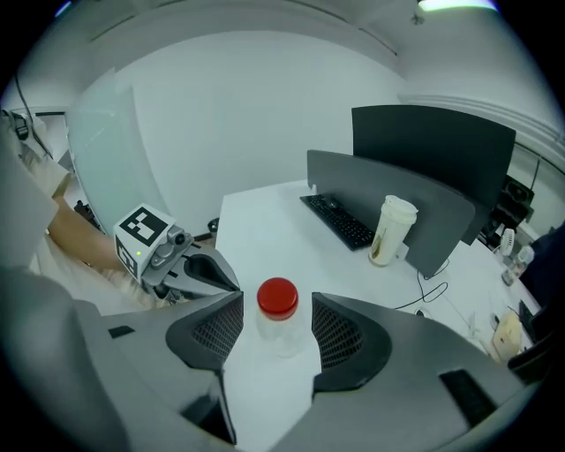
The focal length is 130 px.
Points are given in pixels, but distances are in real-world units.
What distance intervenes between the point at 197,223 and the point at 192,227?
0.08m

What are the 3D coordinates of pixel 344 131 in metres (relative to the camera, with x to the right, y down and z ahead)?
(0.851, -1.254, 1.442)

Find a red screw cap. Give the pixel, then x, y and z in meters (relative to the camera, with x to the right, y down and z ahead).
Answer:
[277,298], at (-0.002, 0.054, 0.092)

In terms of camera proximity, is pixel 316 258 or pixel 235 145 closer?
pixel 316 258

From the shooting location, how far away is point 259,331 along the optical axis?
0.802 ft

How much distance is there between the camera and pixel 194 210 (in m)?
1.46

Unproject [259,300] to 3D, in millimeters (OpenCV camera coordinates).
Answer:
(-16, 57, 95)

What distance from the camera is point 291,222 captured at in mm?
571

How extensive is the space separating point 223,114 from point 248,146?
1.426ft

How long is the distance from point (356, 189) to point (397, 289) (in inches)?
14.67

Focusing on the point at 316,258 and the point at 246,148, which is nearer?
the point at 316,258

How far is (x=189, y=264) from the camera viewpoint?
0.17m

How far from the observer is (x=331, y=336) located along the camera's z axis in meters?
0.07

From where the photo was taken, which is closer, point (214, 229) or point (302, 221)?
point (302, 221)

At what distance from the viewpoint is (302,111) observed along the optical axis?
123.3 centimetres

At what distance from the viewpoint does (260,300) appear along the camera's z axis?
94 millimetres

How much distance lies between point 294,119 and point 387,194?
144.1 cm

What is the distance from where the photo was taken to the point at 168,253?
14.9 centimetres
